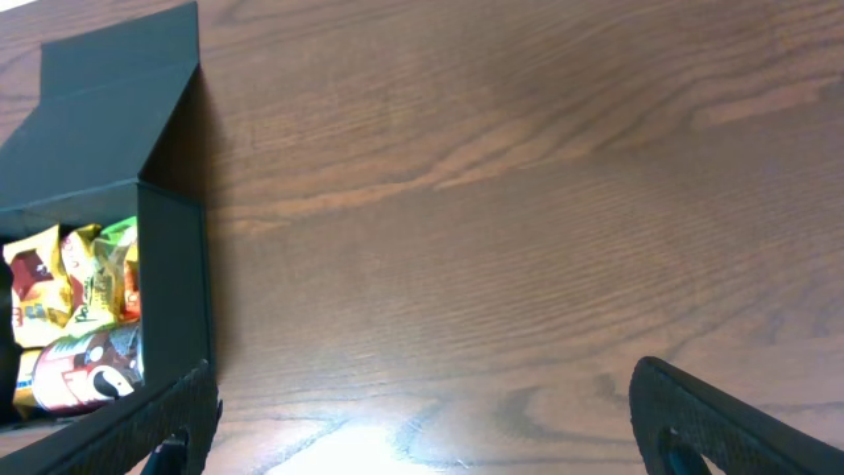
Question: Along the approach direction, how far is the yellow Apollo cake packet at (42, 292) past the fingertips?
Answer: The fingertips would draw level with the yellow Apollo cake packet at (42, 292) after a forward move of 25.6 centimeters.

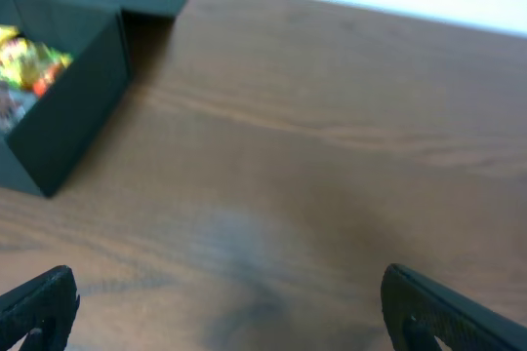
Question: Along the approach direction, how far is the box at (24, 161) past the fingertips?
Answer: The fingertips would draw level with the box at (24, 161) after a forward move of 13.8 centimeters.

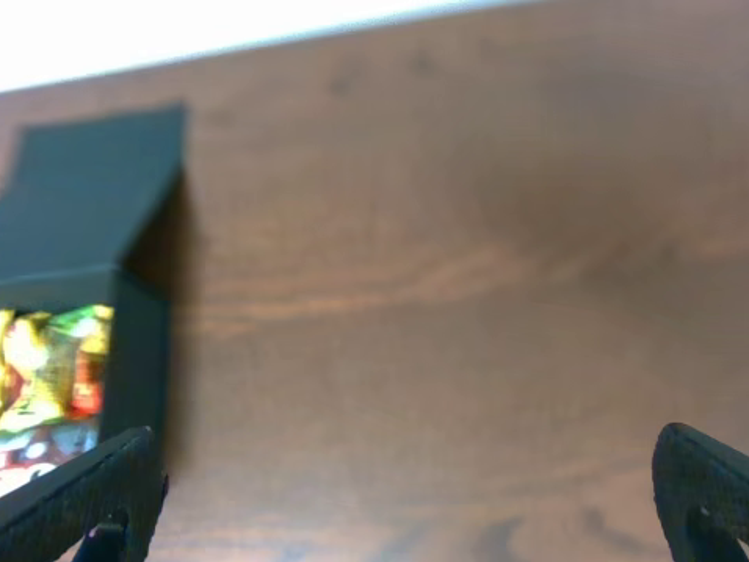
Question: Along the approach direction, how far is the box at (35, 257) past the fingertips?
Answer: The fingertips would draw level with the box at (35, 257) after a forward move of 31.5 centimeters.

